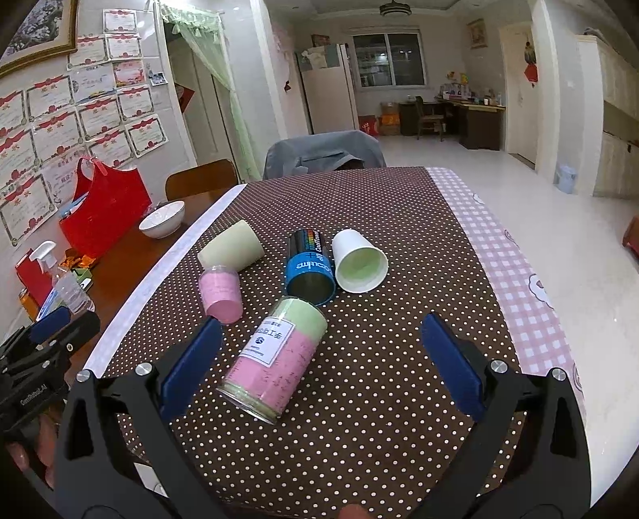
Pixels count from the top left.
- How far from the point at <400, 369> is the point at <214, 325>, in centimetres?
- Measured point to point, the point at <214, 325> and the point at <400, 369> are 21.5 cm apart.
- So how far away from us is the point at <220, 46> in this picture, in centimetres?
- Relative to the camera, the point at <220, 46> sits at a depth of 150.7 cm.
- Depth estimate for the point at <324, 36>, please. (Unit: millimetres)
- The range from the camera to the point at <324, 36> is 2760 mm.
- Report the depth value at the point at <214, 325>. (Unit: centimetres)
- Looking through the camera, the point at <214, 325> is about 10.2 cm away.
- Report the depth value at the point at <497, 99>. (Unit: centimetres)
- The point at <497, 99> appears at a camera distance of 252.7 cm.
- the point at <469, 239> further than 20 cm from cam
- yes
